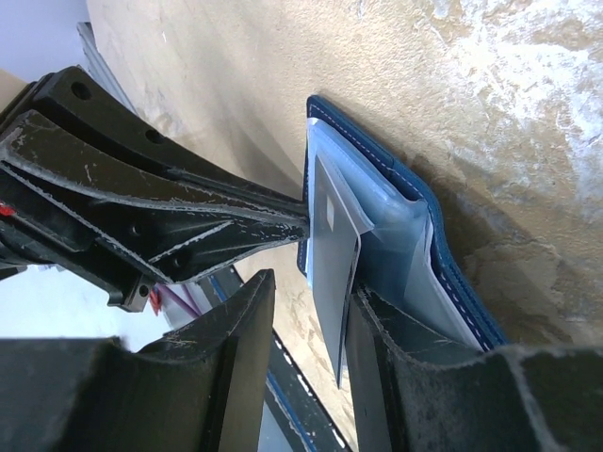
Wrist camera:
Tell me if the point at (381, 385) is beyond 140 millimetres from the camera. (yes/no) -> no
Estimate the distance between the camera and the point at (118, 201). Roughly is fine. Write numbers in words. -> one hundred forty-three millimetres
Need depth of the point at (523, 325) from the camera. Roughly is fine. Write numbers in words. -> one hundred eleven millimetres
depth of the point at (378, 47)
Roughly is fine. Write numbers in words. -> one hundred twenty millimetres
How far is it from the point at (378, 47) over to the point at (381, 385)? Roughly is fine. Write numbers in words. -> one hundred four millimetres
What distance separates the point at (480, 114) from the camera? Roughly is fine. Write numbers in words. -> one hundred millimetres
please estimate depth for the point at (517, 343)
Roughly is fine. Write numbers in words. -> one hundred fifteen millimetres
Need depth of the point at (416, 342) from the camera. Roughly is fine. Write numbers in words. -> seventy-five millimetres
